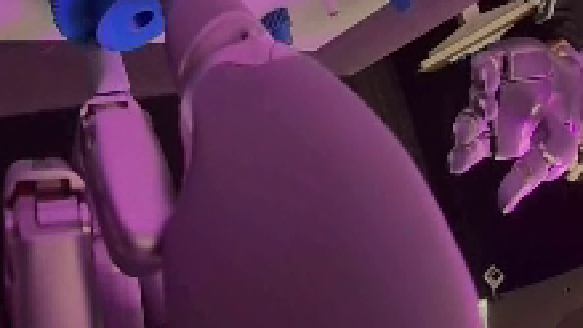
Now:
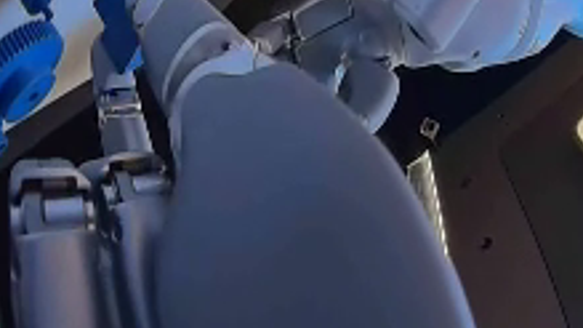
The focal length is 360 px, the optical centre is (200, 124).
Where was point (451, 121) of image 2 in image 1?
[516, 279]
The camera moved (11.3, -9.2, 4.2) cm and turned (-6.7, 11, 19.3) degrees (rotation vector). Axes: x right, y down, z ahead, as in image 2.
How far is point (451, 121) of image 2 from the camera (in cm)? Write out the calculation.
Same point in image 1: (516, 279)
Lens distortion: too large to triangulate
Depth ≈ 277.6 cm
